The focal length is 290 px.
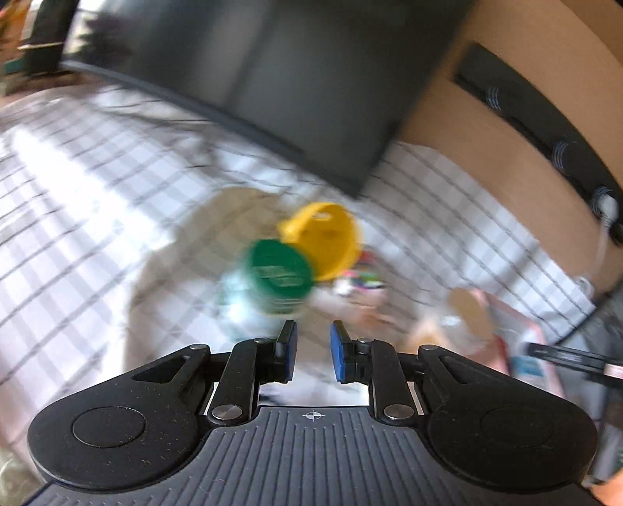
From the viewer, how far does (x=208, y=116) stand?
0.39 meters

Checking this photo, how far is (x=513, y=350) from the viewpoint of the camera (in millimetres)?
454

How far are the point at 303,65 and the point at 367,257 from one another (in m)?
0.28

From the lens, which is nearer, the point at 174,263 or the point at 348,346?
the point at 348,346

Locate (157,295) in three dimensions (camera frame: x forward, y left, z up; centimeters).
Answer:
(26.6, 15.9, -4.1)

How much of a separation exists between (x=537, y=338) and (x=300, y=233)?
0.48 metres

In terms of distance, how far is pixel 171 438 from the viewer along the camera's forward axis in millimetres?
47

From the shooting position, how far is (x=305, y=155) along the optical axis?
37.1 cm

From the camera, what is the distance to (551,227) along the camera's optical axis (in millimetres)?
406

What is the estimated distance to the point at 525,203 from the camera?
16.15 inches

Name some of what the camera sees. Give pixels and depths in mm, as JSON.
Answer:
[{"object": "green lid", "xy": [278, 272], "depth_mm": 246}, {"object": "checked cloth", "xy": [78, 187], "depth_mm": 283}]

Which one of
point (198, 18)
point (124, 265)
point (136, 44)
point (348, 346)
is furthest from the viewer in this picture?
point (136, 44)

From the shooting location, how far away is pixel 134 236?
0.28m

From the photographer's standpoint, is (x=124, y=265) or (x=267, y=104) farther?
(x=267, y=104)

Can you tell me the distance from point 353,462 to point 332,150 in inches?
14.07

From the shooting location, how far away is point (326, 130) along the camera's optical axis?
0.35m

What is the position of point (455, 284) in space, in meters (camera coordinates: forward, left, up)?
(0.474, -0.256, -0.051)

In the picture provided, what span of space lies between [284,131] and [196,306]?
0.25m
